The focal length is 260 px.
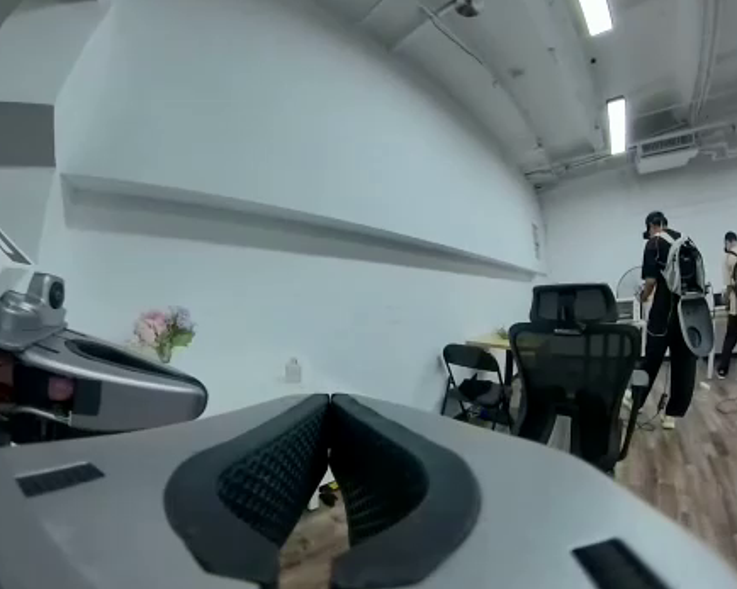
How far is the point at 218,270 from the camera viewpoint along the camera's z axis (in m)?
0.951

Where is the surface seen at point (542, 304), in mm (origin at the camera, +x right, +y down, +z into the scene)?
(705, 50, 968)

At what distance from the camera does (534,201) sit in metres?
3.845

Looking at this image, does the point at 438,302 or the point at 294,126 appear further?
the point at 438,302

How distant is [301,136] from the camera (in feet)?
3.436

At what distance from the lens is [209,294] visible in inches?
36.43

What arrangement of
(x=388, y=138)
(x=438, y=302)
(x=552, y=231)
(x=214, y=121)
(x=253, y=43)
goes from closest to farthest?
(x=214, y=121) → (x=253, y=43) → (x=388, y=138) → (x=438, y=302) → (x=552, y=231)

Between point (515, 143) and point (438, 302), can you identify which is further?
point (515, 143)

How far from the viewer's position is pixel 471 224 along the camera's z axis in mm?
2125

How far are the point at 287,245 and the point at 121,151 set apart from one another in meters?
0.802

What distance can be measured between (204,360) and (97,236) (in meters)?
0.648

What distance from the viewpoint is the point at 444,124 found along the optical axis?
2.007 metres

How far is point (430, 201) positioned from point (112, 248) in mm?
1806

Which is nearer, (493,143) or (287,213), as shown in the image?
(287,213)

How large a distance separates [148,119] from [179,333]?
0.795 m

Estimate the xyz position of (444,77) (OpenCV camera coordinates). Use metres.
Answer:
(0.802, -2.056, 1.984)

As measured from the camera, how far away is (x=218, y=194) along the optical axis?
2.631 feet

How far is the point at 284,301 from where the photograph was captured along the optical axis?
1153mm

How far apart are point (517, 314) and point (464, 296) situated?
4.927 ft

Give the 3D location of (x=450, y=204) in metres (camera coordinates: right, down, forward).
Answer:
(0.652, -0.687, 1.913)

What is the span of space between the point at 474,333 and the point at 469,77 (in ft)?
8.092

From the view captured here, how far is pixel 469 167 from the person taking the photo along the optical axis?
2.236 meters

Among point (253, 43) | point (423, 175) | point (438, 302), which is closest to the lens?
point (253, 43)
